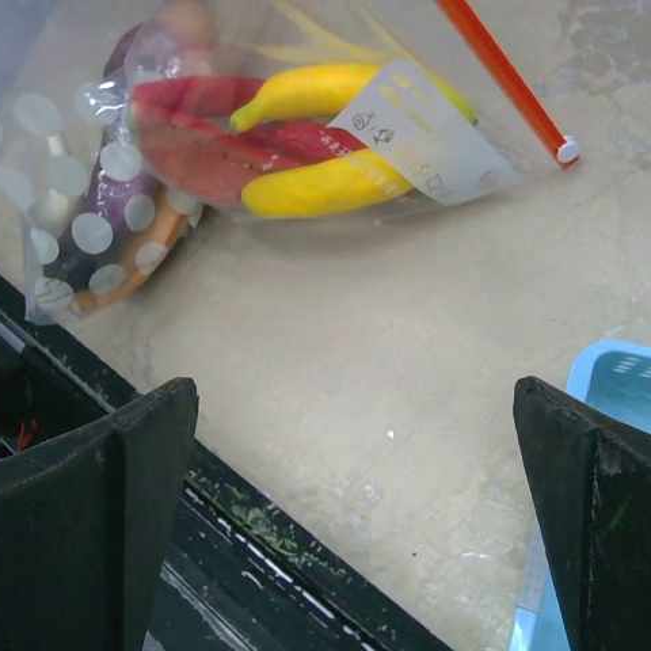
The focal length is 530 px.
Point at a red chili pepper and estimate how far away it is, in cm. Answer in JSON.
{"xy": [305, 141], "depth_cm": 36.7}
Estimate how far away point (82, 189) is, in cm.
38.6
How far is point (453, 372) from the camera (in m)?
0.383
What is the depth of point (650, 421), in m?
0.334
